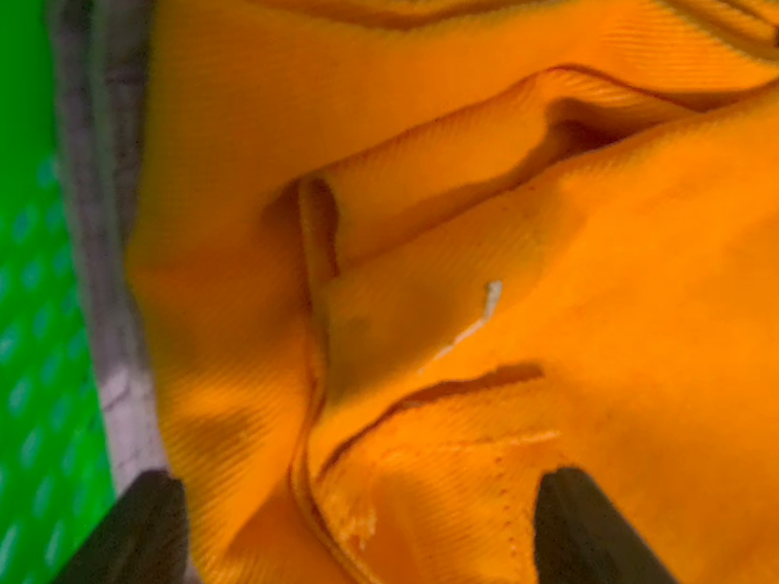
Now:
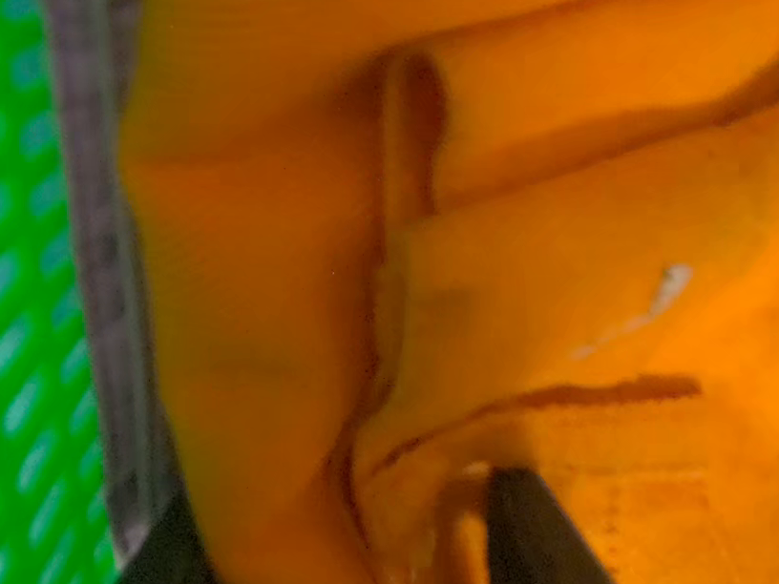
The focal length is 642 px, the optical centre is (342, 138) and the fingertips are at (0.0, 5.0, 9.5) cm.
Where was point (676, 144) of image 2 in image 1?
[484, 206]
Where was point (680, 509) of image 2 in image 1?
[545, 462]
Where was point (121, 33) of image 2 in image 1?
[122, 189]
